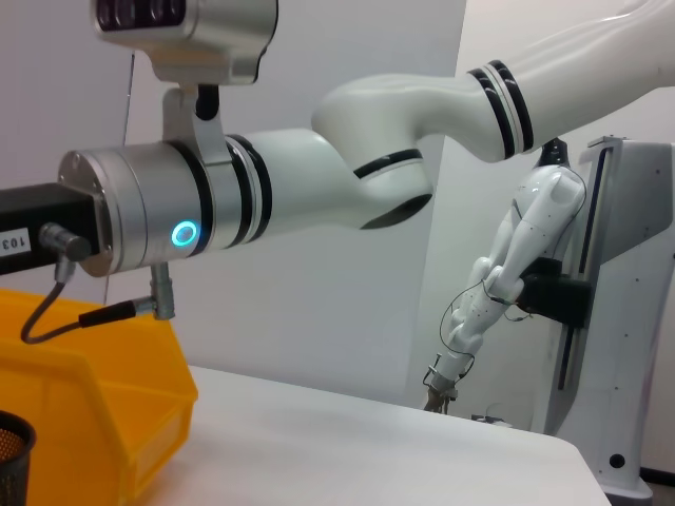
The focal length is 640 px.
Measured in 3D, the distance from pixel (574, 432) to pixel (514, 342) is 23 in.
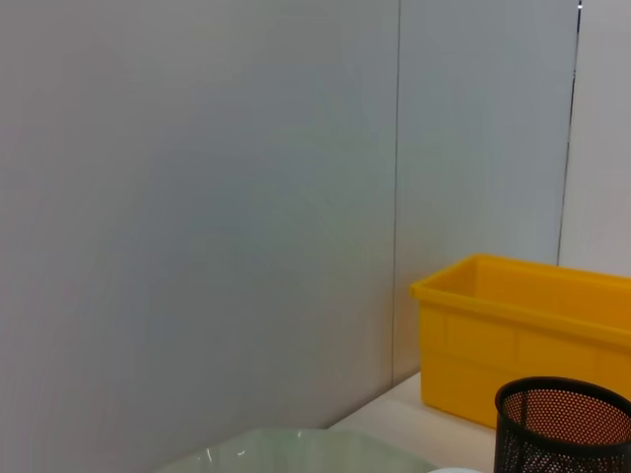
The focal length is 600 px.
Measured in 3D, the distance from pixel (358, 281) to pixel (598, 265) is 19 in.
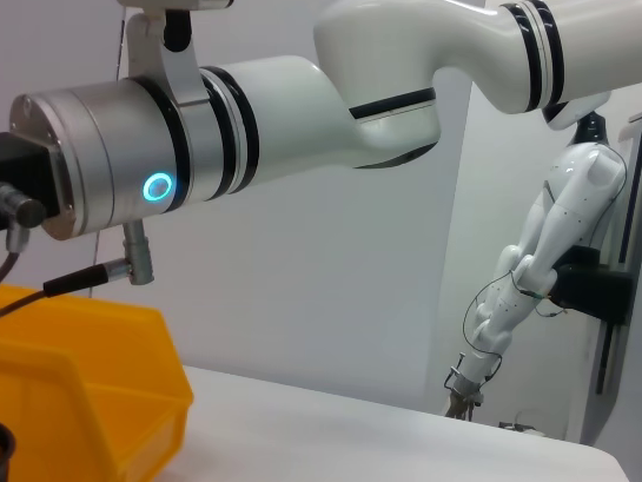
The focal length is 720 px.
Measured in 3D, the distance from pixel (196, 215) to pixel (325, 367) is 9 in.
